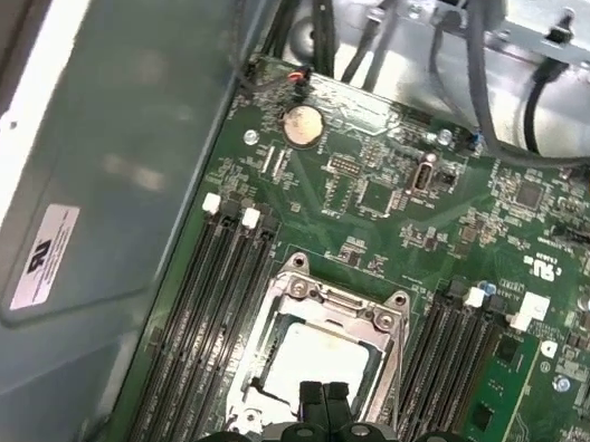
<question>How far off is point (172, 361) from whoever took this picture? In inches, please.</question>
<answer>Around 8.9 in</answer>
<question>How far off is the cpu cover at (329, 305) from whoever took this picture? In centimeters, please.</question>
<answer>Around 22.3 cm</answer>
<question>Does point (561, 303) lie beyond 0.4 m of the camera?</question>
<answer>No</answer>
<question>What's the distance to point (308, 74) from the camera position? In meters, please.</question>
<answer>Around 0.220 m</answer>
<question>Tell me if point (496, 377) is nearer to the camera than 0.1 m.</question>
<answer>No</answer>
